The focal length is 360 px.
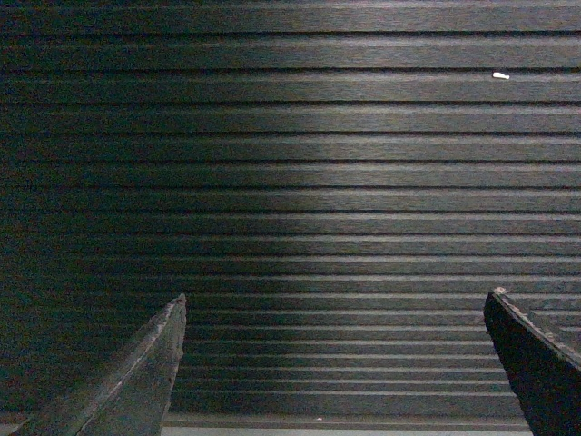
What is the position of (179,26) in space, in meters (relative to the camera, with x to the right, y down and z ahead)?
(-0.078, -0.131, 0.239)

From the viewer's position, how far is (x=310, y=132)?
10.64 inches

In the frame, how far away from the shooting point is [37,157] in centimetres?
28.4

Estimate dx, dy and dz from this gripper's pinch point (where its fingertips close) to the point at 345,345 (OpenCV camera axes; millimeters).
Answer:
(42, 105, 285)

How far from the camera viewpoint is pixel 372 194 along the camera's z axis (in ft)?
0.977

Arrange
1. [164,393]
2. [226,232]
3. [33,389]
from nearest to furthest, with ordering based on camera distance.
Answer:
[164,393]
[226,232]
[33,389]

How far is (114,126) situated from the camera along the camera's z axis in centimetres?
27.1

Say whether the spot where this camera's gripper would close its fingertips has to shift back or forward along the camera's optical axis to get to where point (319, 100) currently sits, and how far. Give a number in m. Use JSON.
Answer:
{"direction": "forward", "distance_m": 0.157}

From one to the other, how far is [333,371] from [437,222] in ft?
0.671

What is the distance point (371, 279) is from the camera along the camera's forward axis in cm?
34.4

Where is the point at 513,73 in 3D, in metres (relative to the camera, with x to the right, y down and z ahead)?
(0.149, -0.106, 0.251)

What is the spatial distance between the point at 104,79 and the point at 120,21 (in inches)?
1.59

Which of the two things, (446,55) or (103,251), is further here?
(103,251)

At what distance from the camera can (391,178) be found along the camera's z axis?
29.0 centimetres

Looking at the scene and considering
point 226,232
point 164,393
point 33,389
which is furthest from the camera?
point 33,389

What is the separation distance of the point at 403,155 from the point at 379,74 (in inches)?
2.50

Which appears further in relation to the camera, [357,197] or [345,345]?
[345,345]

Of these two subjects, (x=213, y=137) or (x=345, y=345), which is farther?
(x=345, y=345)

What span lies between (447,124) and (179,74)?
0.195 m

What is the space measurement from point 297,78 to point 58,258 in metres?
0.266

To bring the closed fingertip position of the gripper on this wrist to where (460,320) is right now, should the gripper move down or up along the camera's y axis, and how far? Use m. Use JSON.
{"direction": "down", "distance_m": 0.072}

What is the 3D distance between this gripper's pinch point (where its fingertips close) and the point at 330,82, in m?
0.196

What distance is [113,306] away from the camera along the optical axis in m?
0.354

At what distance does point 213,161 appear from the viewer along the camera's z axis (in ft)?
0.927

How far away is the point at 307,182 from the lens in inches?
11.47

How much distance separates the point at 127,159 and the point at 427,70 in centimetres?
23.1

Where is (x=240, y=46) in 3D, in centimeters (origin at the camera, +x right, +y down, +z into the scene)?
(-3.9, -12.0, 24.4)
